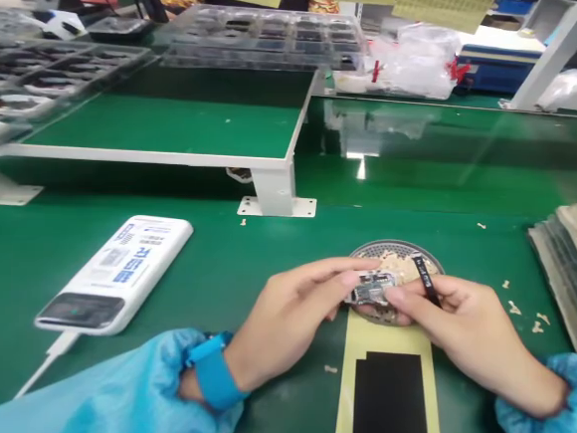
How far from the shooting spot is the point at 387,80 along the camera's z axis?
2.001 feet

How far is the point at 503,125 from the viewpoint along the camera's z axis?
2.099 ft

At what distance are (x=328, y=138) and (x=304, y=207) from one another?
443mm

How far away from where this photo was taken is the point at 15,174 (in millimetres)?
501

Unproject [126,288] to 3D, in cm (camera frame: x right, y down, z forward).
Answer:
(-14.8, 8.5, 36.5)

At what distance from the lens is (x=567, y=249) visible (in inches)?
11.88

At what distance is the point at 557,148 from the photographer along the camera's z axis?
0.555m

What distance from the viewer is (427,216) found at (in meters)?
0.428

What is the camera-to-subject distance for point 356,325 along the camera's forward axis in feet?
1.113

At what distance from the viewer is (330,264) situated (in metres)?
0.287

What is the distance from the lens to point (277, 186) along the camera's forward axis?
1.171 ft

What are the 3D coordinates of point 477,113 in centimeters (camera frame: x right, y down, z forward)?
(47.3, -33.9, 66.1)

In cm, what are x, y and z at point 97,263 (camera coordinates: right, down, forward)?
(-18.5, 5.7, 38.7)

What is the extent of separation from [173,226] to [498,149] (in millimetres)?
761

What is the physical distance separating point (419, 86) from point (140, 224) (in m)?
0.634

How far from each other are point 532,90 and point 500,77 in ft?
0.394
